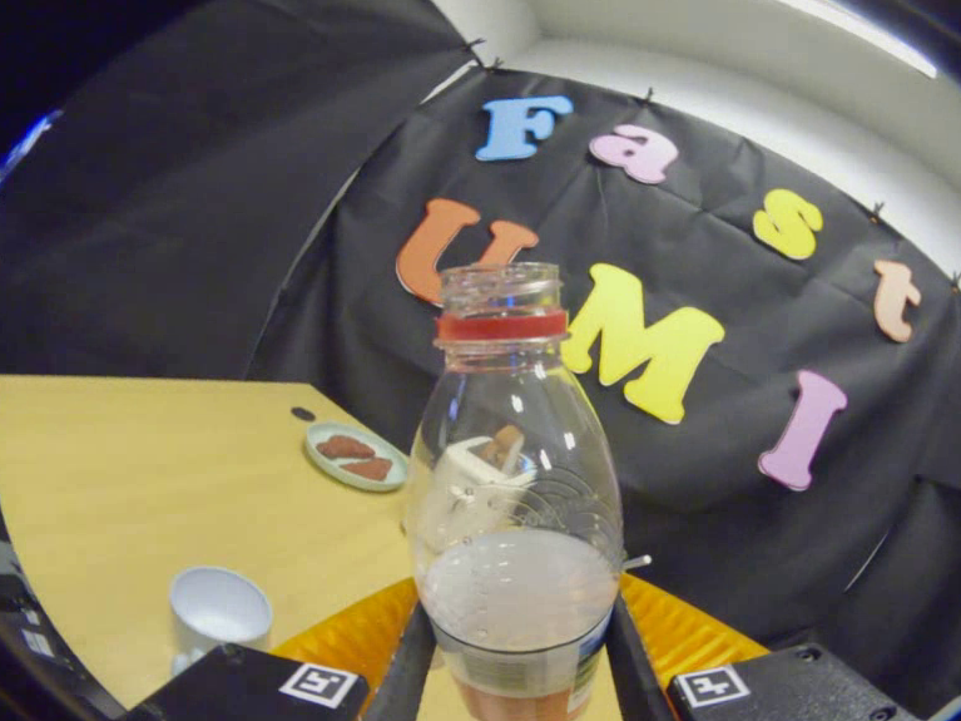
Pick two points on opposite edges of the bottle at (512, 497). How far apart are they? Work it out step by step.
Real size ≈ 5.4 cm
Endpoints: (407, 504), (616, 491)
Size in pixels = √((616 - 407)² + (504 - 491)²) = 209 px
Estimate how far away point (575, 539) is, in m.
0.096
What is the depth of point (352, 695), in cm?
6.3
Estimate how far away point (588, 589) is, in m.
0.099
